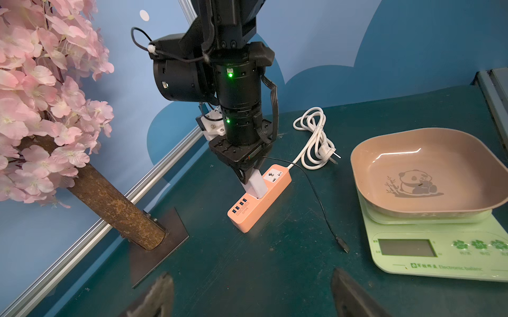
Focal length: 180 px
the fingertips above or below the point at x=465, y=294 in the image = above
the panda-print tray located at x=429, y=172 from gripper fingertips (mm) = 305
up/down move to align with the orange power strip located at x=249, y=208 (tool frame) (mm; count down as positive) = 125
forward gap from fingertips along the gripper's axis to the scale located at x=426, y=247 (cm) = 8.9
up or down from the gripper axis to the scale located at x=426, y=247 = down
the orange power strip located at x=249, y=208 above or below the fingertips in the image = above
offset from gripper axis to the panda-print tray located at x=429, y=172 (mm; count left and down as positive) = [-256, 26]
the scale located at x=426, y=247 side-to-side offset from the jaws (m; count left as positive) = -0.210
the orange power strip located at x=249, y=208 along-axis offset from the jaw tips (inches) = 8.4
